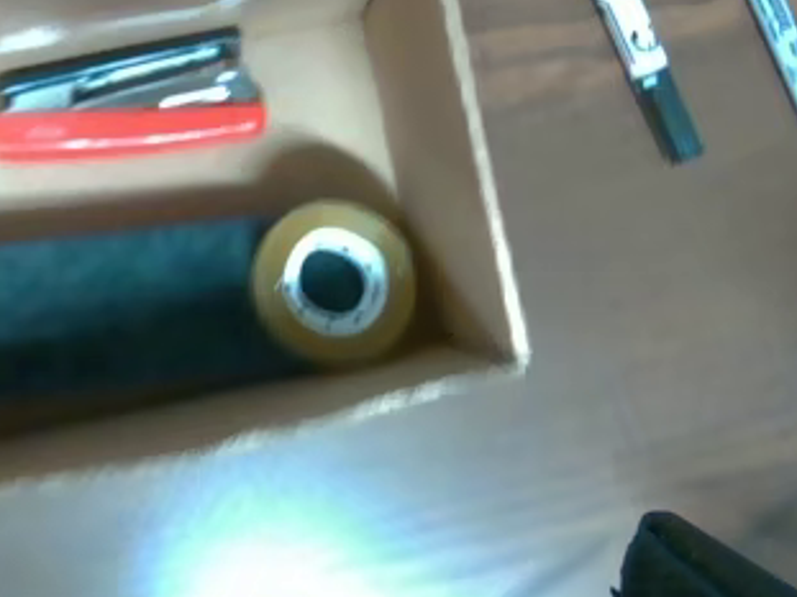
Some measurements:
Could you estimate how far the yellow tape roll is from the camera? No need to be exact.
Answer: 11 inches
In the real world, how wide is the yellow tape roll? No need to be exact.
Answer: 2 inches
